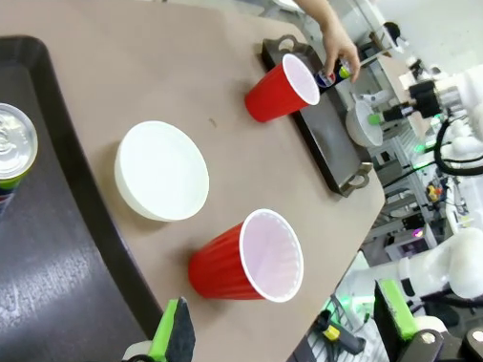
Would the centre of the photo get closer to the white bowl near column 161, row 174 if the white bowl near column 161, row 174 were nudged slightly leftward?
No
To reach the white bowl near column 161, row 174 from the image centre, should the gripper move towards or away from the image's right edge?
Away from
